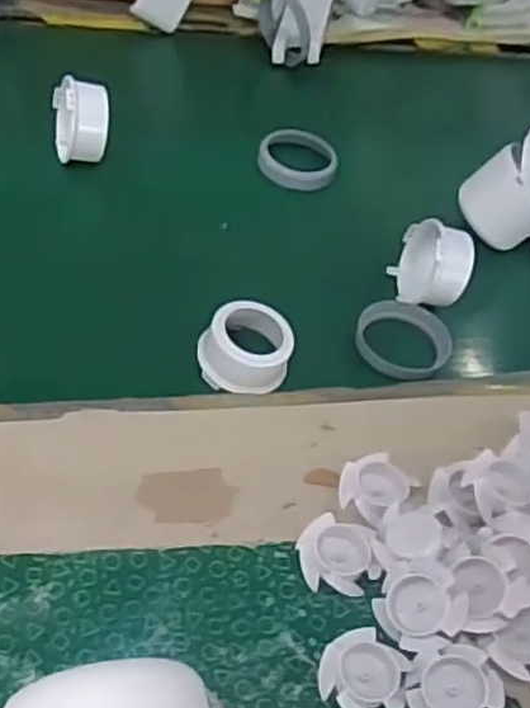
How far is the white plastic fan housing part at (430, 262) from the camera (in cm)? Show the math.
Opposite edges: (430, 217), (430, 306)
Real size ≈ 5.7 cm
Size in pixels = 306 - 217 = 89 px
Focal length ≈ 800 px
Depth = focal length * real size / size in pixels = 800 * 5.7 / 89 = 51.2 cm
